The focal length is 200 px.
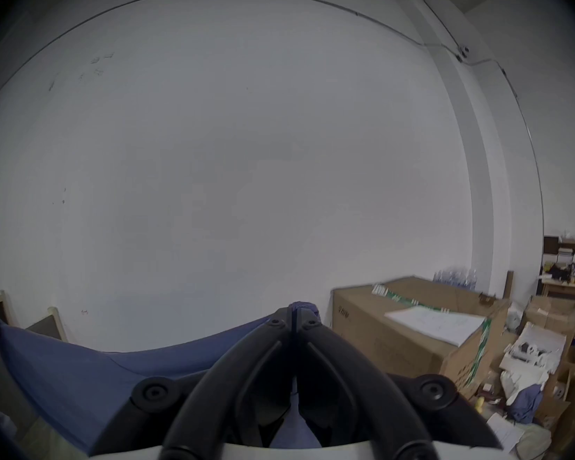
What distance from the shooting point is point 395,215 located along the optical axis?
0.97 m

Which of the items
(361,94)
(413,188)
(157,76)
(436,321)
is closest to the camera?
(436,321)

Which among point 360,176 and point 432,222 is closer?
point 360,176

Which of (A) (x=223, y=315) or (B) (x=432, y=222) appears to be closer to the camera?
(A) (x=223, y=315)

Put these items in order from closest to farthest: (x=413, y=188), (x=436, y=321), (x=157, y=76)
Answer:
(x=436, y=321)
(x=157, y=76)
(x=413, y=188)

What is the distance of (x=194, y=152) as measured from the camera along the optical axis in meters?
0.72

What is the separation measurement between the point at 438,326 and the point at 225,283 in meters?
0.77

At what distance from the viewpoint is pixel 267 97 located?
2.566 feet

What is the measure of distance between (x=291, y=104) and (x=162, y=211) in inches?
29.06

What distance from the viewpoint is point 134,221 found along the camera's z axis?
2.179ft

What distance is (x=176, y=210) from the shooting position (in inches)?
27.93

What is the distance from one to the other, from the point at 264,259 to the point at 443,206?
49.64 inches

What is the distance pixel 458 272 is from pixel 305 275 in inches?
51.65

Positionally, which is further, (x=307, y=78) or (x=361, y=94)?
(x=361, y=94)

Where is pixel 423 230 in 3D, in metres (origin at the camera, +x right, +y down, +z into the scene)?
(0.830, 0.005, 1.035)

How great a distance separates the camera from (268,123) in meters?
0.79

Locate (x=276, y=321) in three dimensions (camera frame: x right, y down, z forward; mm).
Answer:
(-6, 46, 93)

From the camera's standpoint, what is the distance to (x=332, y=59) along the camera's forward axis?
865 mm

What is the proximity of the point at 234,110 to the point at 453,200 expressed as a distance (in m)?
1.57

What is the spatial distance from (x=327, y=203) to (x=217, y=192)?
1.536 ft

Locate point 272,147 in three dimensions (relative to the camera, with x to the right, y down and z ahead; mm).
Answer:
(-66, -348, 795)

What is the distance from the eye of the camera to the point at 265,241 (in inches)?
31.57

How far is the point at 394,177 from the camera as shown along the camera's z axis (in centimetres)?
96.7
